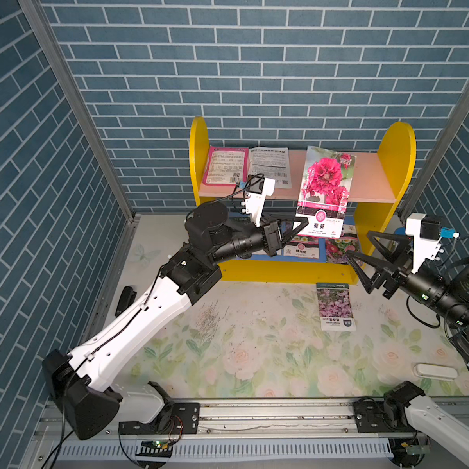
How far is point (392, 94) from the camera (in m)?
0.891
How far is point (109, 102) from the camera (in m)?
0.906
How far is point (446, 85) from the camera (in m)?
0.875
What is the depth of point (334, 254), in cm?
92.3
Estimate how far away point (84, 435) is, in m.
0.416
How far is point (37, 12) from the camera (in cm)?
70.7
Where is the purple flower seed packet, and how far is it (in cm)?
(336, 312), 94.1 cm
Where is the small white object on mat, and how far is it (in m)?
(428, 370), 0.801 m
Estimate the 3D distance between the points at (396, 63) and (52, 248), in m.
1.096
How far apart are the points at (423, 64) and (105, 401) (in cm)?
109.4
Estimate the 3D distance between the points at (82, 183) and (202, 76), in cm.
51.6
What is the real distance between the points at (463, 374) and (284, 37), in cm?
107.2
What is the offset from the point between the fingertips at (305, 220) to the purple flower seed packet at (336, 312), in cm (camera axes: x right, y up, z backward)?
16.2, -27.8, -36.7
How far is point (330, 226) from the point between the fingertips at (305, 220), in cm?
5.9
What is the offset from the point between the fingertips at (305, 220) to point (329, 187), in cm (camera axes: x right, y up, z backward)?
4.7, 6.6, -0.2
